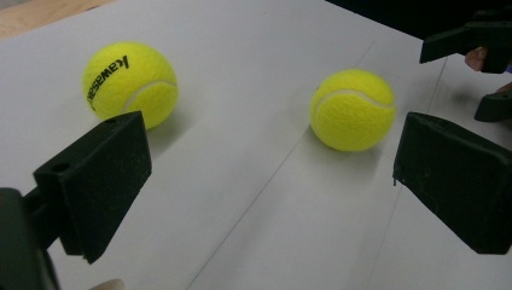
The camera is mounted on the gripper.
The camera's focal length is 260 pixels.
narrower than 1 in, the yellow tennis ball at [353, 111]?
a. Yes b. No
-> b
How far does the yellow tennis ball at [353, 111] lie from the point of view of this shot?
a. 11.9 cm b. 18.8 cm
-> b
